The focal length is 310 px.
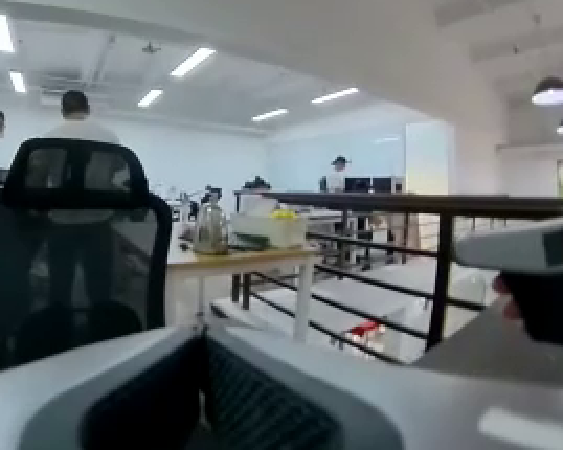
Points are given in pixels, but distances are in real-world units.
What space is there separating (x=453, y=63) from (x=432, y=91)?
1.14 meters

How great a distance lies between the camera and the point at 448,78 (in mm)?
4737

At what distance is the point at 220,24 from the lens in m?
2.06

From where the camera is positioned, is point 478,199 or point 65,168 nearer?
point 65,168

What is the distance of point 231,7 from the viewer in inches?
82.40

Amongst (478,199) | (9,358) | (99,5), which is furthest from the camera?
(99,5)

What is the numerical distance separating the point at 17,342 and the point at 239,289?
6.799ft

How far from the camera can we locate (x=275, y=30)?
2397mm

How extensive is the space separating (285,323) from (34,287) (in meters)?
1.82

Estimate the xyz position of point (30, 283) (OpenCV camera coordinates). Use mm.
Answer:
(-542, 154, 562)

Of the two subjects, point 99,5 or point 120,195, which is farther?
point 99,5

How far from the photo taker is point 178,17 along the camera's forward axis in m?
1.83

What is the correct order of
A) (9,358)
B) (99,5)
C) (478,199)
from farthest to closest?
1. (99,5)
2. (478,199)
3. (9,358)

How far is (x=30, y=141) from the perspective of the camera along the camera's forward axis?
543 mm

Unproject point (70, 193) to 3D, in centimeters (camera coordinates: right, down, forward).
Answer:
(-49.1, -6.2, 62.9)

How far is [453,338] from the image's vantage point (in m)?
0.64

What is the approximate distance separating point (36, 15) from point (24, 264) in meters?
1.88

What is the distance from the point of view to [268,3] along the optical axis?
2.32 meters

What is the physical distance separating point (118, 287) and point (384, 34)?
4036 millimetres

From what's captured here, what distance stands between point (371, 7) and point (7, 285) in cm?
420.7

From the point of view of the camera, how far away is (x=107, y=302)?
27.29 inches

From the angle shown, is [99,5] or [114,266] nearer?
[114,266]

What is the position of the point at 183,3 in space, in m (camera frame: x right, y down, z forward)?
(-0.636, -1.586, 1.832)
